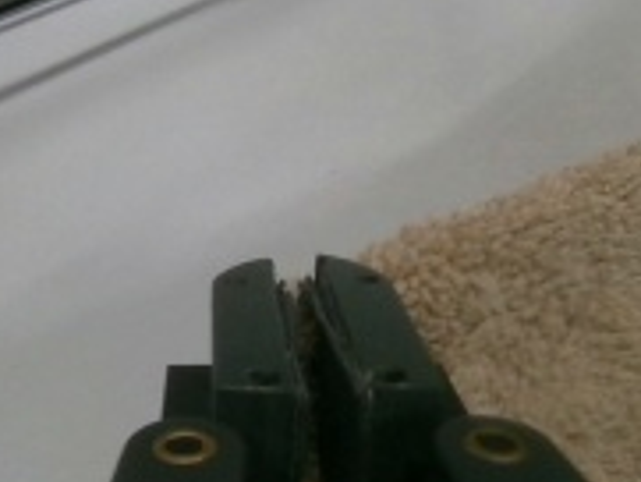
- Tell me the distance between the camera and the towel at x=632, y=370. In centimeters, please. Number only.
= 12
- Which is closer: pixel x=242, y=79, pixel x=589, y=281?
= pixel x=589, y=281
- Estimate the distance between the camera and pixel x=479, y=384. In centimeters, please. Number only.
= 12
- Measure pixel x=242, y=79 to the towel at x=632, y=370, straight line. In centimeters, please. Number only.
= 13
